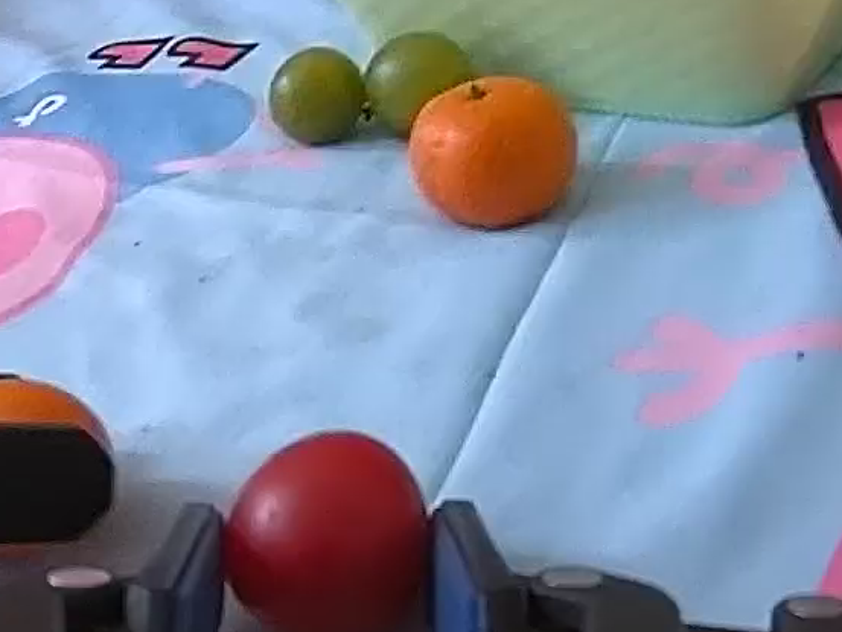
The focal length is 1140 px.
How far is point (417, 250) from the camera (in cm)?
25.8
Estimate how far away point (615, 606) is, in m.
0.09
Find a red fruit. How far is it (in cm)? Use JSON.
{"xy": [326, 545], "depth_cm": 13.9}
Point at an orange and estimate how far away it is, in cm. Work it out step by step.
Position in the image: (486, 146)
Opposite edges: (408, 152), (576, 152)
Apparent size = 576 - 408 = 168 px
True size ≈ 3.8 cm
Distance from the camera = focal length · true size / apparent size = 1140 · 3.8 / 168 = 25.8 cm
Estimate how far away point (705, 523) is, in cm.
16.7
